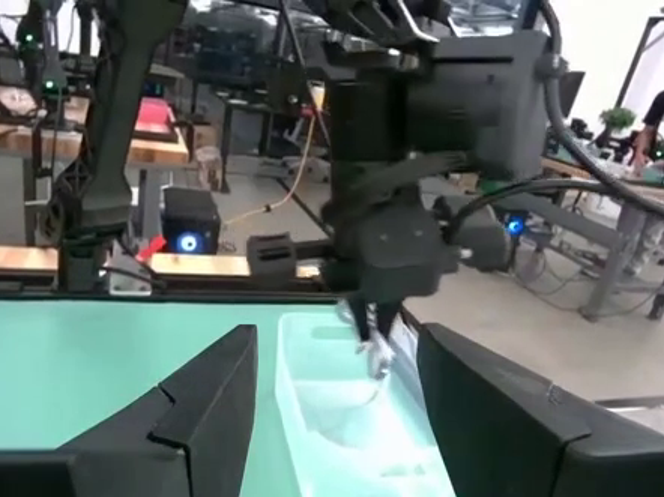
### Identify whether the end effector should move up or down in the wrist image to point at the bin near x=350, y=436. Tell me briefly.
Direction: down.

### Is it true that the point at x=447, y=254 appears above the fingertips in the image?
Yes.

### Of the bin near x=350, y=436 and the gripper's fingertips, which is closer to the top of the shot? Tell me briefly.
The gripper's fingertips are nearer the top of the shot than the bin near x=350, y=436.

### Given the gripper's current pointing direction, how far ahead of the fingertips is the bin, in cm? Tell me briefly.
Looks like 26.2 cm.

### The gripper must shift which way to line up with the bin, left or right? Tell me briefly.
Right, no doubt.

